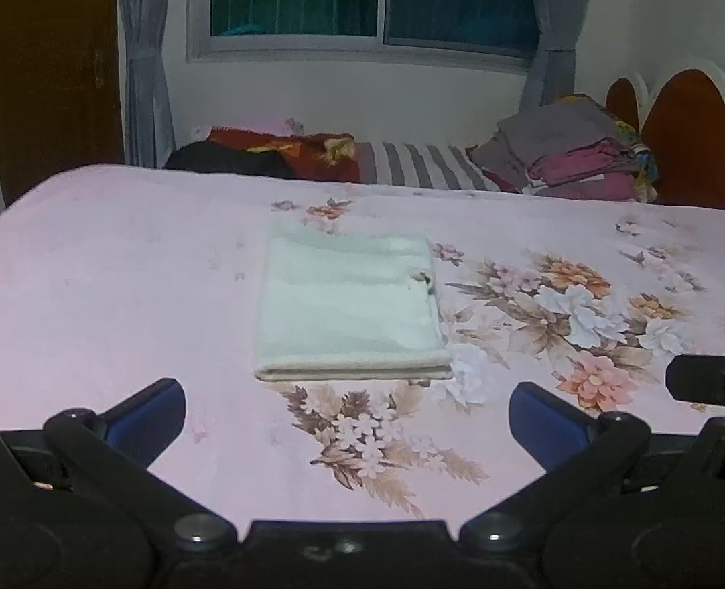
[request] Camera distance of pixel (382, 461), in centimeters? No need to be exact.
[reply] 35 cm
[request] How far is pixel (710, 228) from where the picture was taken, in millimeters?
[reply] 809 mm
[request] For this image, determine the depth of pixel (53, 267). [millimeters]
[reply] 509 mm
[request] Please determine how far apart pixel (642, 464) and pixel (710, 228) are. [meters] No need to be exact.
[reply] 0.98 m
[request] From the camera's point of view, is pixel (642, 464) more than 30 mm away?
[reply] yes
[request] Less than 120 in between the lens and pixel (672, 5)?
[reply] yes
